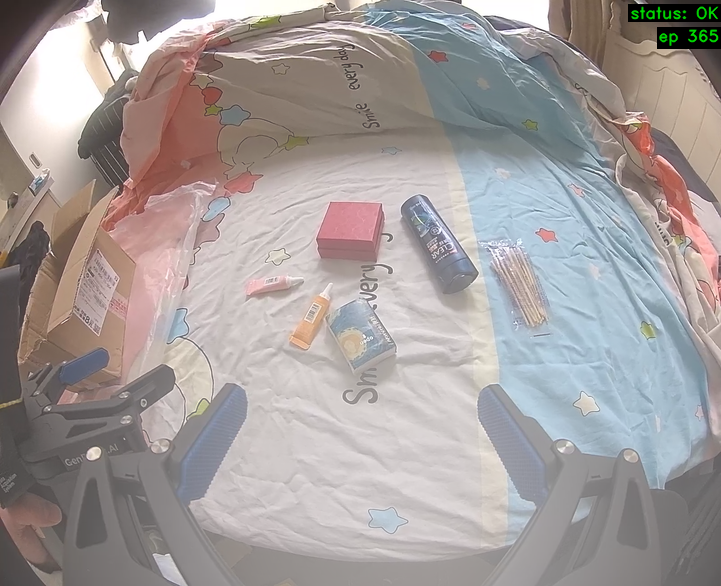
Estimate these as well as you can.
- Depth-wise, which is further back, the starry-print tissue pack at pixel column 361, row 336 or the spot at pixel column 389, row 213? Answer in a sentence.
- Of the starry-print tissue pack at pixel column 361, row 336 and the spot at pixel column 389, row 213, the more distant from the viewpoint is the spot at pixel column 389, row 213.
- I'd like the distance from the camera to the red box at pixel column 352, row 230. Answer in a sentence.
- Looking through the camera, the red box at pixel column 352, row 230 is about 306 millimeters away.
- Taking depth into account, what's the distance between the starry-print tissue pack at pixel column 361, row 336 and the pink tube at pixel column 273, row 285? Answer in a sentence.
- A string stretched from the starry-print tissue pack at pixel column 361, row 336 to the pink tube at pixel column 273, row 285 would measure 130 millimeters.
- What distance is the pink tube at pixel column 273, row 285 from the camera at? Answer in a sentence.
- In camera coordinates, the pink tube at pixel column 273, row 285 has a depth of 313 millimeters.
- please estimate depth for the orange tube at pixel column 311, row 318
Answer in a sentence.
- The range from the camera to the orange tube at pixel column 311, row 318 is 286 millimeters.
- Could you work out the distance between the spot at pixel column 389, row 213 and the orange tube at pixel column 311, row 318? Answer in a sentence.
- The estimated distance from the orange tube at pixel column 311, row 318 to the spot at pixel column 389, row 213 is 181 millimeters.
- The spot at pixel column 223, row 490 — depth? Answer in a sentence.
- The spot at pixel column 223, row 490 lies at roughly 218 millimeters from the camera.
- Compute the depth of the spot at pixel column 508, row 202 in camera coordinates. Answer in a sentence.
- The camera is separated from the spot at pixel column 508, row 202 by 349 millimeters.
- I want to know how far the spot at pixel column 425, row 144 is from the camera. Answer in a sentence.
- The distance between the lens and the spot at pixel column 425, row 144 is 440 millimeters.
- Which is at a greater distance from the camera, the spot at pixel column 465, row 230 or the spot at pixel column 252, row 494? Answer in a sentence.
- Out of the spot at pixel column 465, row 230 and the spot at pixel column 252, row 494, the one further from the camera is the spot at pixel column 465, row 230.
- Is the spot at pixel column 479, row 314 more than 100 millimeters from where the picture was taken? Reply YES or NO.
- YES.
